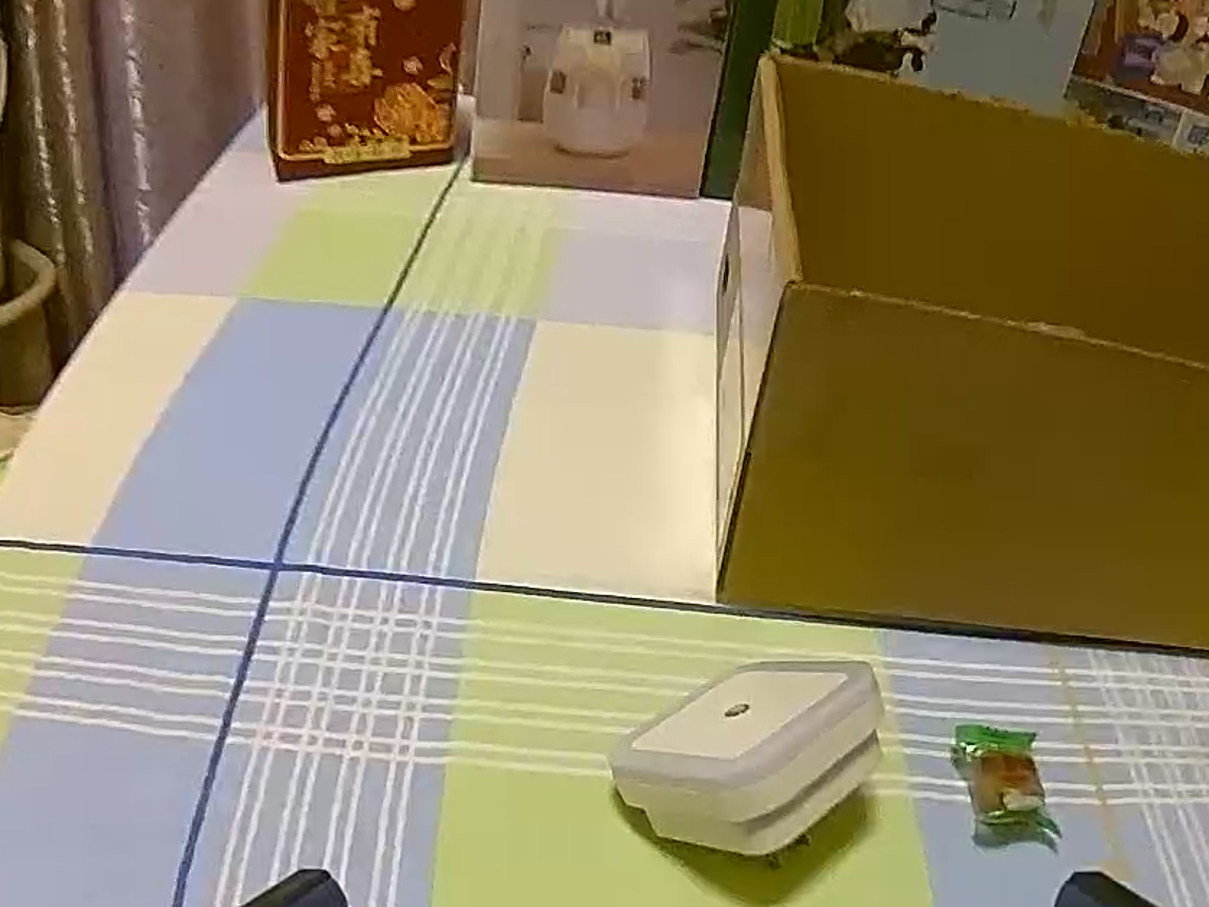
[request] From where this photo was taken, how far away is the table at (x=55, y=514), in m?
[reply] Roughly 0.362 meters from the viewpoint.
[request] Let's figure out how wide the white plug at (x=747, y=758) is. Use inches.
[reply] roughly 3.0 inches
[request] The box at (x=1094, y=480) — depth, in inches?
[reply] It's 13.3 inches away.
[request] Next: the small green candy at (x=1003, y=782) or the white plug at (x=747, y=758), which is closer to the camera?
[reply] The white plug is in front.
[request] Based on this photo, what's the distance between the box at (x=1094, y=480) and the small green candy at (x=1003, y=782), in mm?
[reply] I'd say 104 millimeters.
